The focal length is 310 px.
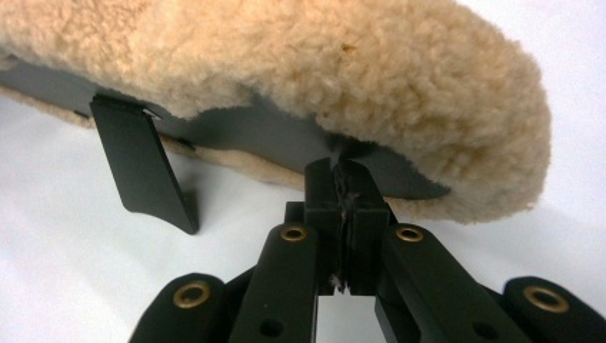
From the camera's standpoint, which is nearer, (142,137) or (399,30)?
(399,30)

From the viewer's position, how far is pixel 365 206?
7.6 cm

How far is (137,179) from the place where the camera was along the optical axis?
0.163 meters

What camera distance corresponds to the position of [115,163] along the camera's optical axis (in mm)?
164

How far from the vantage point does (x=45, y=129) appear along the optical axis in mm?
226

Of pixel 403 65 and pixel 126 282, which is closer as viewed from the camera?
pixel 403 65

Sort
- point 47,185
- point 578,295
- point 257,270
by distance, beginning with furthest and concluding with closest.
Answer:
point 47,185 > point 578,295 > point 257,270

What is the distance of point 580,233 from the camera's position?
5.77 inches

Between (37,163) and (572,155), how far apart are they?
1.077 ft

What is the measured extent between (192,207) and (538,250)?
0.584ft

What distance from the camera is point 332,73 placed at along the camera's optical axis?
0.215 feet

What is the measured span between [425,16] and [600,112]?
0.189 m

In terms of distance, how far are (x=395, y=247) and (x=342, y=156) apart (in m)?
0.043

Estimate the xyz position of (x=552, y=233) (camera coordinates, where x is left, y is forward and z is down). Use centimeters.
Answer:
(-12.0, 14.8, 3.0)

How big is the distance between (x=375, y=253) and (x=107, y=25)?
8.9 centimetres

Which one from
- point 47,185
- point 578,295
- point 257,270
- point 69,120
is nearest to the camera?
point 257,270

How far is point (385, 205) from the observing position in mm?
77

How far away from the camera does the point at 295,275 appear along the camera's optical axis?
60 millimetres

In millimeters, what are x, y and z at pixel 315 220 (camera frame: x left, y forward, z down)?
(-3, 79, 13)

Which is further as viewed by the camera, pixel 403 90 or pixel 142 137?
pixel 142 137

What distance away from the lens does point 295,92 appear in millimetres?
69

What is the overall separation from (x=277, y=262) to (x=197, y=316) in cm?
1.8

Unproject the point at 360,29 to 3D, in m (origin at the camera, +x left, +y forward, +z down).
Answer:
(-0.012, 0.063, -0.029)
